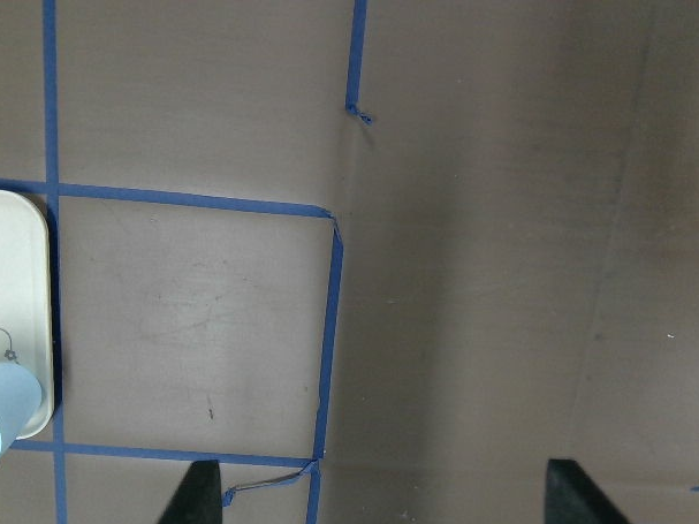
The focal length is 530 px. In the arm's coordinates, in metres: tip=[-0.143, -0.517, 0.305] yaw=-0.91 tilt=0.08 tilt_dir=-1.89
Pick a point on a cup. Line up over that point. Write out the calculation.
Cup: at (7, 390)
Where the gripper would land: (347, 280)
Error right in the image ≈ -0.278 m
Error up in the image ≈ -0.074 m
Image right, in the arm's axes = (cos(yaw), sin(yaw)) = (cos(-0.91), sin(-0.91)) = (0.614, -0.790)
Image up, in the arm's axes = (-sin(yaw), cos(yaw)) = (0.790, 0.614)
Move = error right × image right + error up × image up = -0.278 × (0.614, -0.790) + (-0.074) × (0.790, 0.614) = (-0.229, 0.174) m
Goal = tip + move = (-0.143, -0.517) + (-0.229, 0.174) = (-0.372, -0.343) m
Distance to move = √((-0.229)² + 0.174²) = 0.288 m
Lined up already (within 0.02 m)? 0.288 ≥ 0.02, so no
